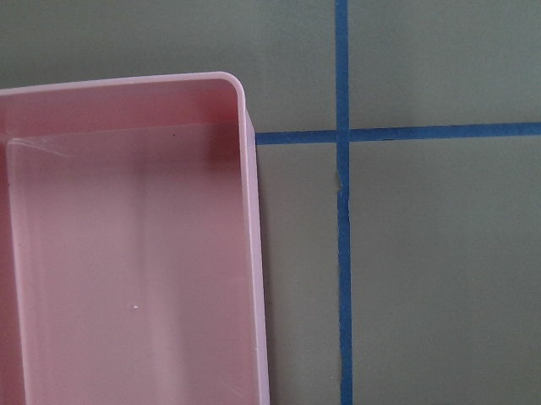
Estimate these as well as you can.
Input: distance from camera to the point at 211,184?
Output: 33.2 cm.
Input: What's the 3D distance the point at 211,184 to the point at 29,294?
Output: 19.5 cm.
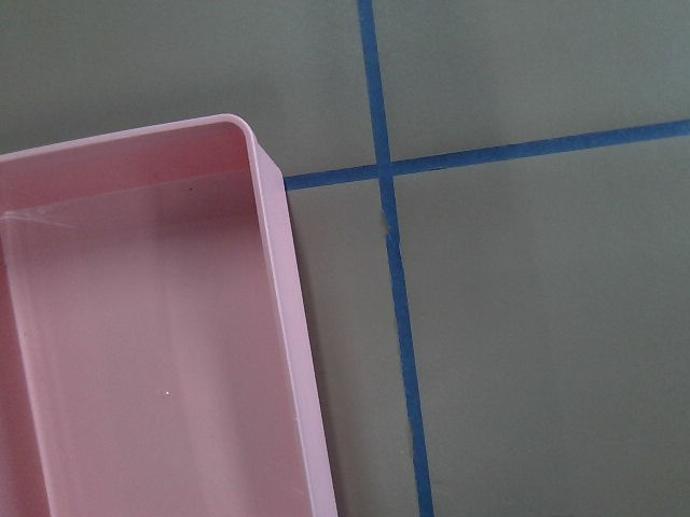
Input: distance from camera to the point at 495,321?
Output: 35.2 cm.
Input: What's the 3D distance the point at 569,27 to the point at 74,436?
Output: 46.8 cm.
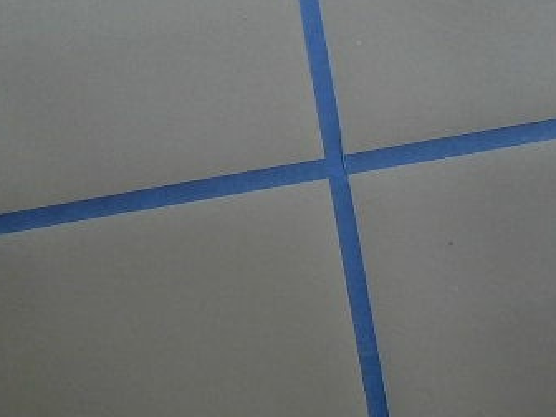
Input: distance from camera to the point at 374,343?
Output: 37.2 cm.
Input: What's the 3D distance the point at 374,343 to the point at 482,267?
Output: 6.5 cm.
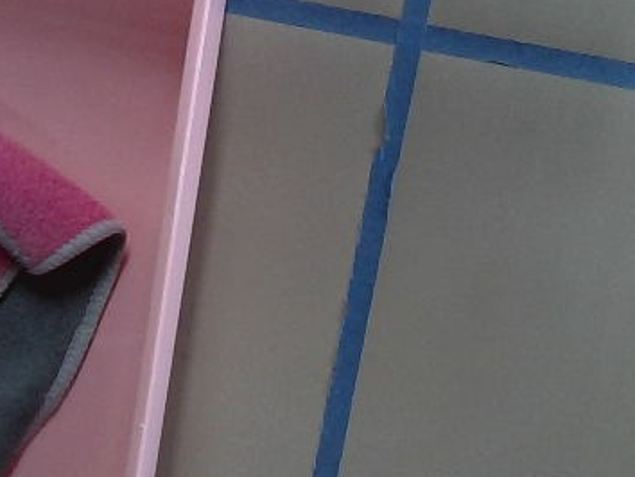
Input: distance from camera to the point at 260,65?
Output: 32.1 cm.
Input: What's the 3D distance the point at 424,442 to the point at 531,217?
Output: 9.9 cm.
